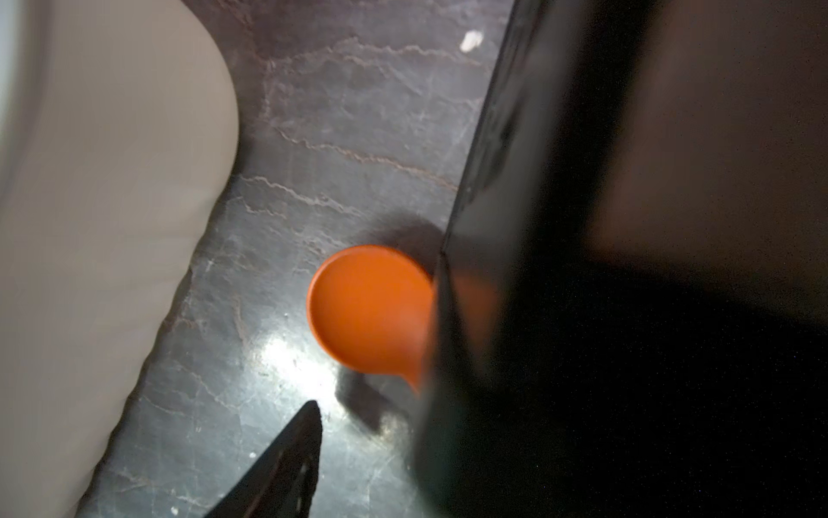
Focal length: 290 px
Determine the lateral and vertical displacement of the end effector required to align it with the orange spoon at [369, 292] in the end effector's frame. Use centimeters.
Left by 1 cm and up by 4 cm.
